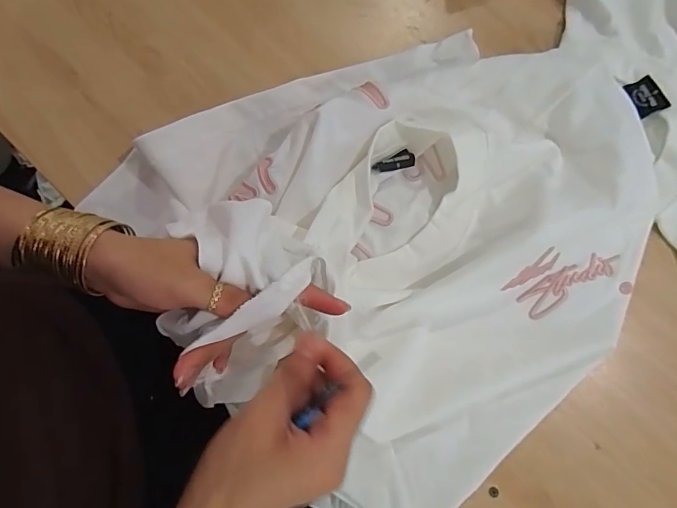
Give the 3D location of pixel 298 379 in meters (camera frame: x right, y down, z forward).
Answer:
(-0.023, 0.069, 0.243)

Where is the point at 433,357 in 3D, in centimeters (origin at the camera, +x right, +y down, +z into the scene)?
(8.2, 8.9, 39.2)

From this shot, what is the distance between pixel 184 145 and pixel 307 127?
0.388 ft

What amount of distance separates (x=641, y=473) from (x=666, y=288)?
161 millimetres

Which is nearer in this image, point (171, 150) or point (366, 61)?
point (171, 150)

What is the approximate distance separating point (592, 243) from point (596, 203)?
40 millimetres

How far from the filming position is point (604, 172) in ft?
1.30

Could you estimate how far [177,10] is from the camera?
1.507 feet

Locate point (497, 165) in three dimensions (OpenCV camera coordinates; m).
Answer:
(0.144, -0.082, 0.405)

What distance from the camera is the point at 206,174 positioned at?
40.6 centimetres

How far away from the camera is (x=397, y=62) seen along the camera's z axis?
44.8 cm

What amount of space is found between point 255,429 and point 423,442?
205 millimetres

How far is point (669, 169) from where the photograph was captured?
0.42 meters

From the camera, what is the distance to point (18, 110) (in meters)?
0.44

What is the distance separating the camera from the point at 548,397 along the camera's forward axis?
15.47 inches

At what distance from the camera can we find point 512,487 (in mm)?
384

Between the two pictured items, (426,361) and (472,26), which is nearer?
(426,361)

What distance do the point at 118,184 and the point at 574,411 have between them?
47.6cm

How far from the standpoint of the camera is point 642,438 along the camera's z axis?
0.40m

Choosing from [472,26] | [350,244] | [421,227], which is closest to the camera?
[350,244]

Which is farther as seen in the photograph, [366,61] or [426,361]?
[366,61]

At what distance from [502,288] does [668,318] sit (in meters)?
0.15

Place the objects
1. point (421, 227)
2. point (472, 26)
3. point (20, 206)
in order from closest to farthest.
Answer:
point (20, 206)
point (421, 227)
point (472, 26)
